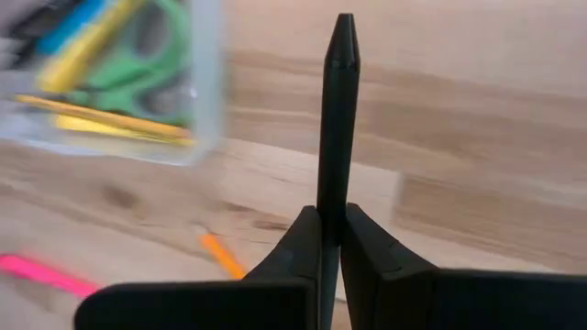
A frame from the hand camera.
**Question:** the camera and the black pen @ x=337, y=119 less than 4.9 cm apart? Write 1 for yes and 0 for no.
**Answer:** 0

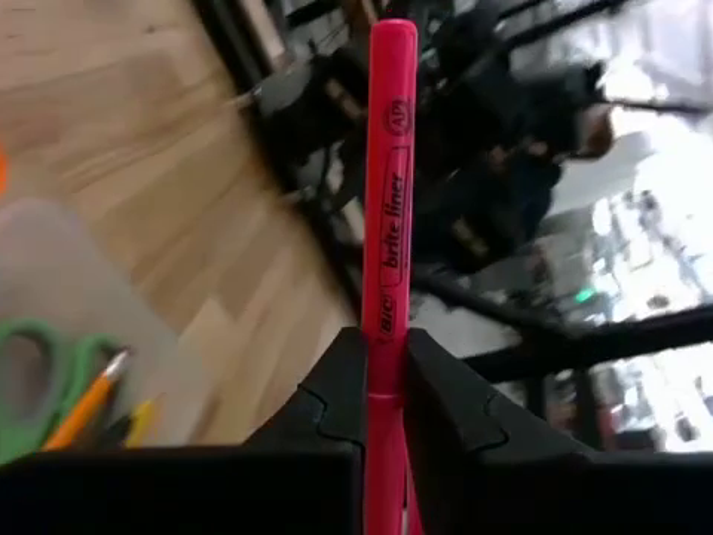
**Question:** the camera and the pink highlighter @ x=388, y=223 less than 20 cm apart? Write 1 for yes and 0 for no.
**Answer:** 1

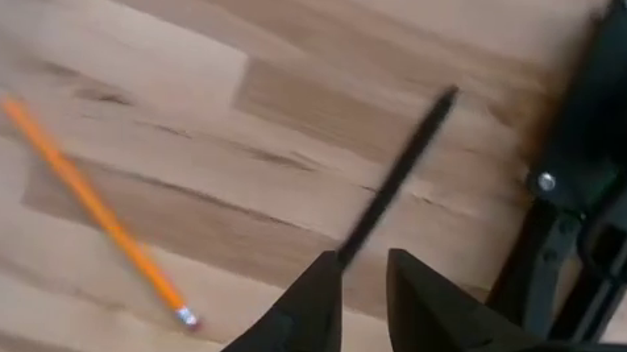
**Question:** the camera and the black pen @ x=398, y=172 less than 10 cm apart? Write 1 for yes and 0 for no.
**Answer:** 0

